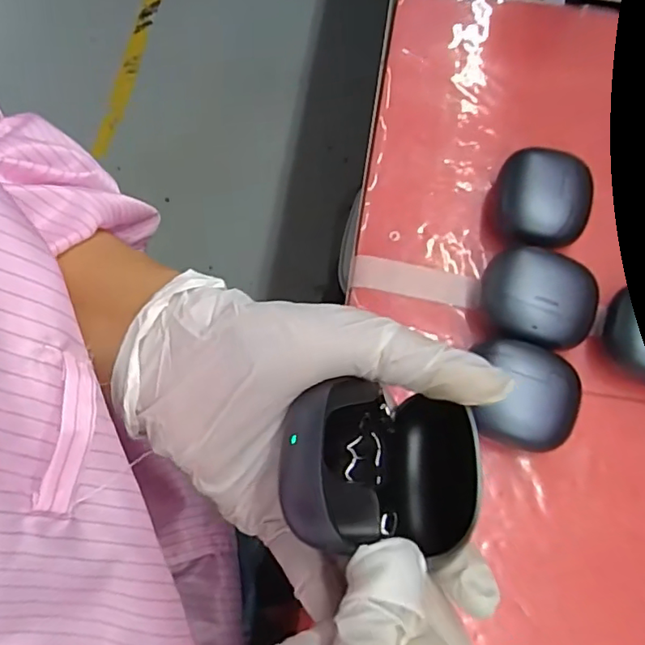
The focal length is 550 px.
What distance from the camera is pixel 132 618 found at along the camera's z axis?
17.4 centimetres

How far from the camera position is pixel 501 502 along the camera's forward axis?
26.7cm

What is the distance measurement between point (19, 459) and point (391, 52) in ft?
1.08

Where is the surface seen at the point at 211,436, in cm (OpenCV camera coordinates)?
(-3.8, 3.9, 18.9)

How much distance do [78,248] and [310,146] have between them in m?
1.69

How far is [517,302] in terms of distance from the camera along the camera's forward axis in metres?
0.27

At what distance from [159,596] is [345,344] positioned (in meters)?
0.10

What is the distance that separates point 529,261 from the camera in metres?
0.28

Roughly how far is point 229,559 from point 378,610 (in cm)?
16.2

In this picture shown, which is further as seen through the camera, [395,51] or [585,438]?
[395,51]

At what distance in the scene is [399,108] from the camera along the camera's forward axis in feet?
1.16

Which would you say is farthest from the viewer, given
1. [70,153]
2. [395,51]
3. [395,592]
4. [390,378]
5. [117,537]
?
[395,51]

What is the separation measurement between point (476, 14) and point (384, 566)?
0.35 meters

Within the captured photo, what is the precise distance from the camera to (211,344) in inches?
7.18

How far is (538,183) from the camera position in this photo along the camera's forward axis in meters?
0.30

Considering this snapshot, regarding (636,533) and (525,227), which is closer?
(636,533)

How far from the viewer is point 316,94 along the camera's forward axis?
66.20 inches

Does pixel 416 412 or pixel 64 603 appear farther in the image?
pixel 416 412

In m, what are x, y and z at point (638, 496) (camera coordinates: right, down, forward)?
(0.154, 0.085, 0.268)

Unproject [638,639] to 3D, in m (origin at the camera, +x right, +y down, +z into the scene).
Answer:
(0.143, 0.143, 0.248)

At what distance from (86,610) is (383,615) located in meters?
0.09

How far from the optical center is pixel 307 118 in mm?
1756

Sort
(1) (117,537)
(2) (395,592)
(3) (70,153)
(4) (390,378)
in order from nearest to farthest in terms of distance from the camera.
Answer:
(2) (395,592) → (1) (117,537) → (4) (390,378) → (3) (70,153)
